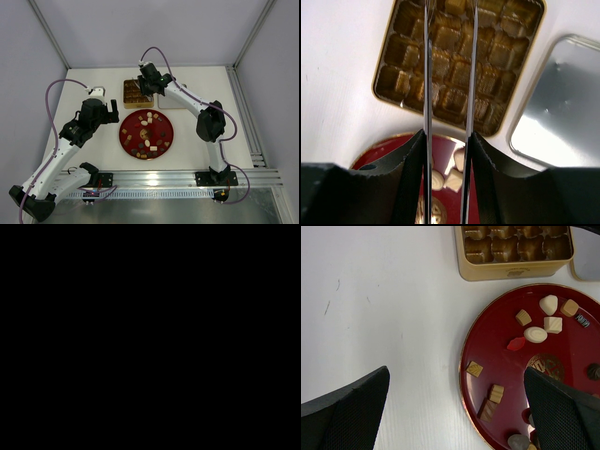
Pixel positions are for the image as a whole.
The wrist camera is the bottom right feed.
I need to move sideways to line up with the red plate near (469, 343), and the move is 2 centimetres to the right.
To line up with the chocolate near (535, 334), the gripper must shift right.
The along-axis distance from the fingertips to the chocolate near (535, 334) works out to 17 centimetres.
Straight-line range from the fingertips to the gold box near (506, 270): 26 centimetres.
